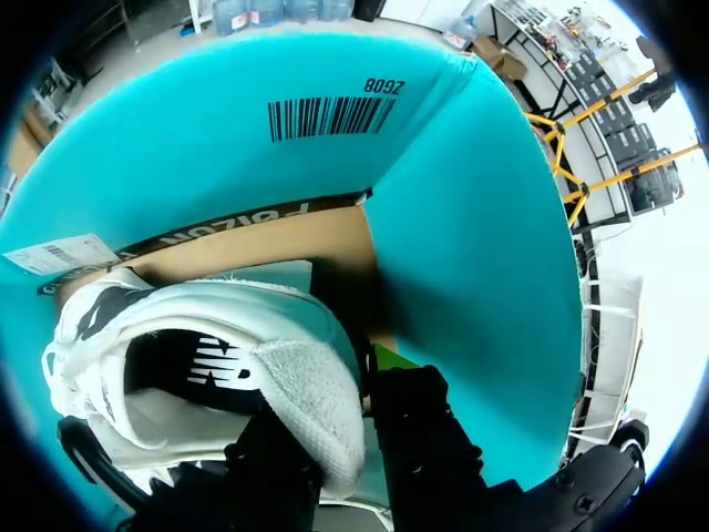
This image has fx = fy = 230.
please estimate depth for the surface at (542, 160)
I need it in centimetres.
4.2 cm

Please determine how far apart the surface at (345, 227) and the surface at (432, 185) are. I need it in centimetres.
9.7 cm

What's the range from the camera to the surface at (460, 139), in centimetres?
6.8 cm

Find the depth of the surface at (439, 100). I need it in centimetres.
6.5 cm

Please determine how far apart the surface at (329, 155) and the surface at (516, 285) are. I need it in centimetres.
9.0 cm

Find the depth of the surface at (432, 185). I need it in centimetres.
9.2 cm

depth of the surface at (329, 155)
I need it in centimetres.
9.6 cm

Distance from camera to the surface at (516, 285): does it exceed 4.4 cm?
yes

